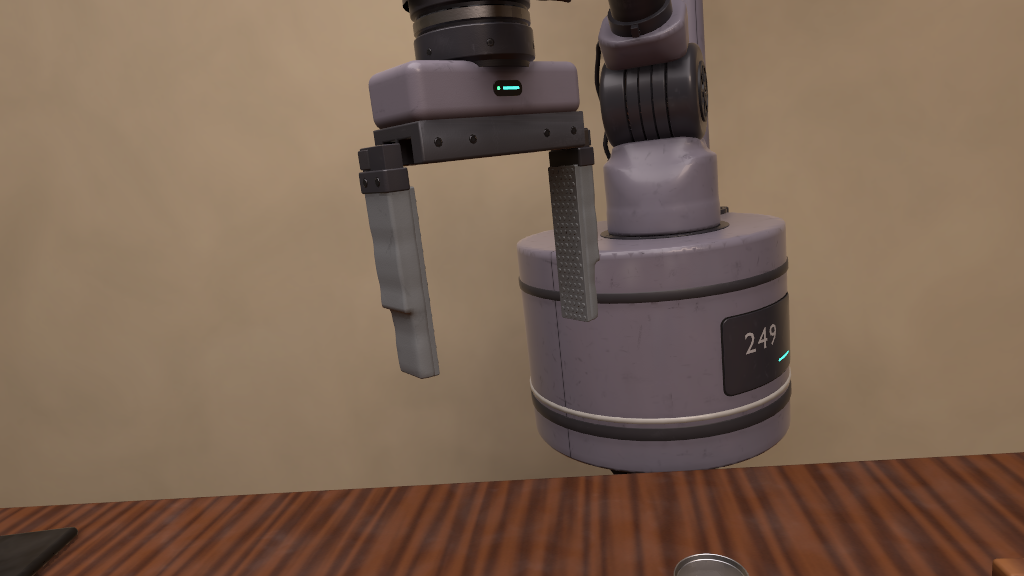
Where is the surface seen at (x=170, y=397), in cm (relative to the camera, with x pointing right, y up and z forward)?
(-84.9, -27.2, 156.2)

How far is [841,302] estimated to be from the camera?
136.1 centimetres

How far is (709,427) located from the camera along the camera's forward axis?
0.70 meters

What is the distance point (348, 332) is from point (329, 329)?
46 mm

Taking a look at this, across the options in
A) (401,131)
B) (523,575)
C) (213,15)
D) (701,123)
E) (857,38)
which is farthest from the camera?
(213,15)

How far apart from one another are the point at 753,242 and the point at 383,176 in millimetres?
504

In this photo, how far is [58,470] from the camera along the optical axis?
1637 millimetres

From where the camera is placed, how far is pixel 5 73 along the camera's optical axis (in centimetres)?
143.1

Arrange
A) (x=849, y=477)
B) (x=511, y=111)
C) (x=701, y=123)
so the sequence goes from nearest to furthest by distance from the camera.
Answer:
(x=511, y=111), (x=849, y=477), (x=701, y=123)

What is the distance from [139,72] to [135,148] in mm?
168

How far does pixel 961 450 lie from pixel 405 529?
4.475 ft

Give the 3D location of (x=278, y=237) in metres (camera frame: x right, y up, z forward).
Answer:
(-0.539, 0.116, 1.450)

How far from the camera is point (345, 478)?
1.56 meters

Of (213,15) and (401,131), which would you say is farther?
(213,15)

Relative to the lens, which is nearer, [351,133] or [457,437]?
[351,133]

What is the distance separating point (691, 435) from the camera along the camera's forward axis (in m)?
0.70

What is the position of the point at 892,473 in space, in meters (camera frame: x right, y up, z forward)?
(0.375, -0.183, 0.619)

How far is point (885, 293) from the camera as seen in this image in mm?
1348

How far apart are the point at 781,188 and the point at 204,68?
1277 millimetres

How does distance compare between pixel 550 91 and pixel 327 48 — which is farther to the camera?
pixel 327 48

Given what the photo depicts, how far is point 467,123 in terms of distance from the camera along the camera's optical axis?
0.31 meters

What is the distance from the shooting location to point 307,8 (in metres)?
1.34

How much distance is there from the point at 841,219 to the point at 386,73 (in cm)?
126.9
